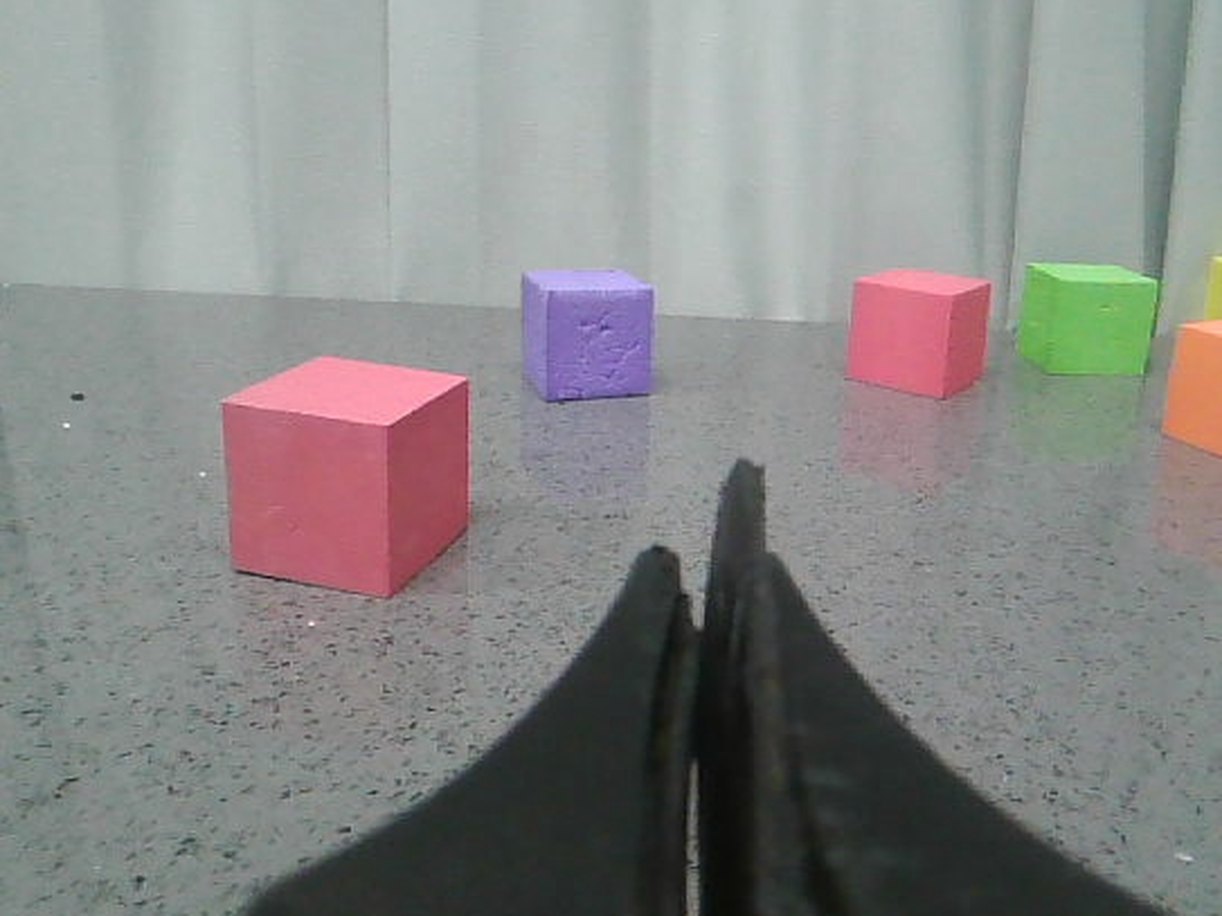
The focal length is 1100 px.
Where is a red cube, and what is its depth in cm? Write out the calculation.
Position in the image: (345, 451)
Endpoints: (228, 477), (466, 477)
Apparent size = 466 - 228 = 238 px
True size ~ 7.9 cm
Distance = focal length * true size / apparent size = 1100 * 7.9 / 238 = 36.5 cm
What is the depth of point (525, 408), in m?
0.565
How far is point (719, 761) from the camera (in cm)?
10.0
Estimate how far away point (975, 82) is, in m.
0.758
